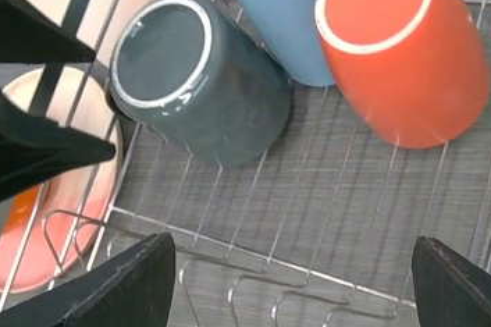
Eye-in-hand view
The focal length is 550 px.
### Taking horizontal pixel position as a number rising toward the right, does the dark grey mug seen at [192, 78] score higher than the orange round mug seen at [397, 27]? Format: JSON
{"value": "no"}

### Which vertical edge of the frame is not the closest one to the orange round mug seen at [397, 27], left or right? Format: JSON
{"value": "left"}

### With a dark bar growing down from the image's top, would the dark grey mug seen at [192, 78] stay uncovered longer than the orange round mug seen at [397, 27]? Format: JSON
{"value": "yes"}

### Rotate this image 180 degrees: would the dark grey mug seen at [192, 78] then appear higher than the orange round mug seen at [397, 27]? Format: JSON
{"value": "yes"}

